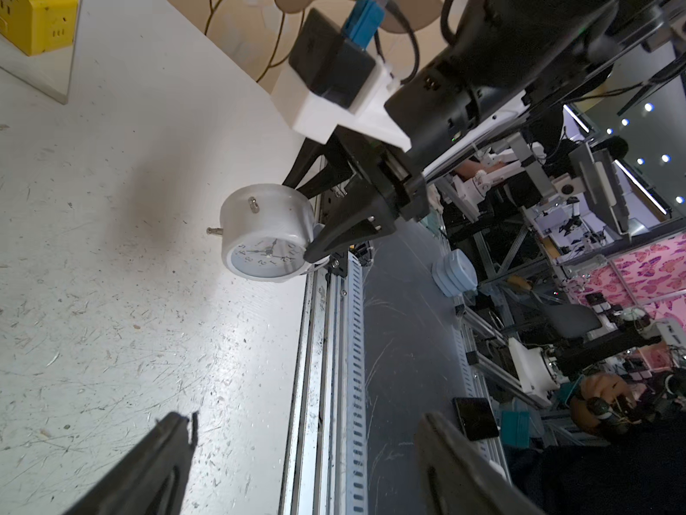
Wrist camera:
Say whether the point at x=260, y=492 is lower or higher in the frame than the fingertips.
Lower.

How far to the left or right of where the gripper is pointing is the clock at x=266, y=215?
0.029 m to the left.

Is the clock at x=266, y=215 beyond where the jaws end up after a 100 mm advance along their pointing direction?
Yes.

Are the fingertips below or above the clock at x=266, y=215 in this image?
Below.

